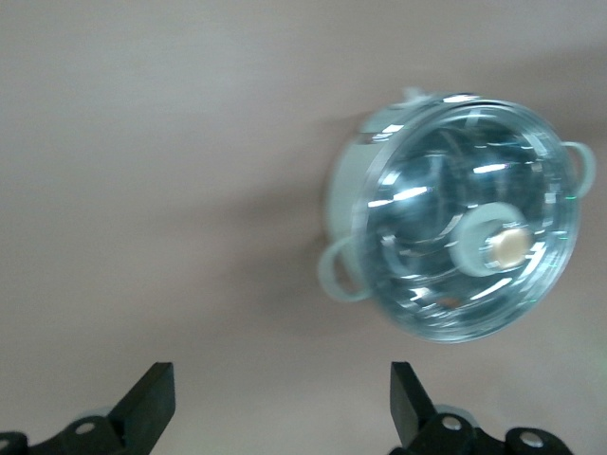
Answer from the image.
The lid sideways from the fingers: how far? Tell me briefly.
It's 15.1 centimetres to the right.
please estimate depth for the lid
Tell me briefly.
Approximately 32.6 centimetres.
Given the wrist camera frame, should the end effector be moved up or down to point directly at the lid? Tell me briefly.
Up, toward the lid.
